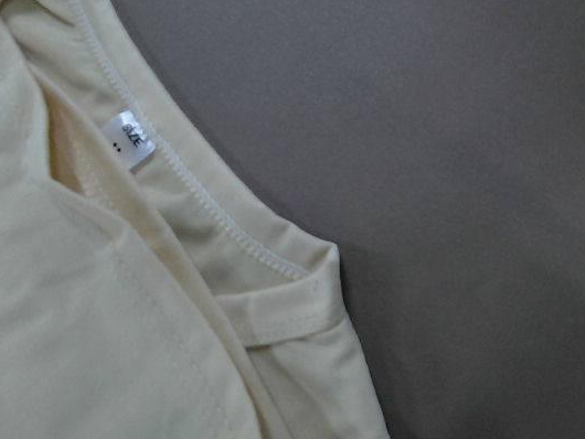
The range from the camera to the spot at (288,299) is 16cm.
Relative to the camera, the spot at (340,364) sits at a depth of 16cm.
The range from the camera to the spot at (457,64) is 17cm.
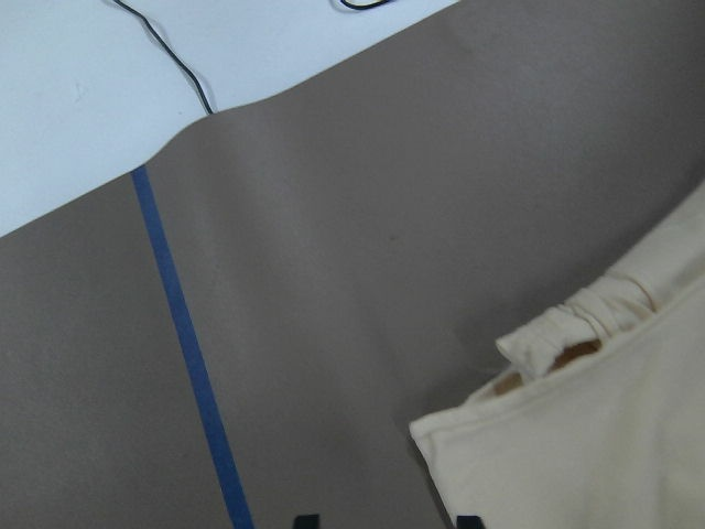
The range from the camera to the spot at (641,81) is 26cm.
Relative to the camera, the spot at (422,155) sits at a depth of 28cm.
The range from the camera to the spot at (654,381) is 22cm.
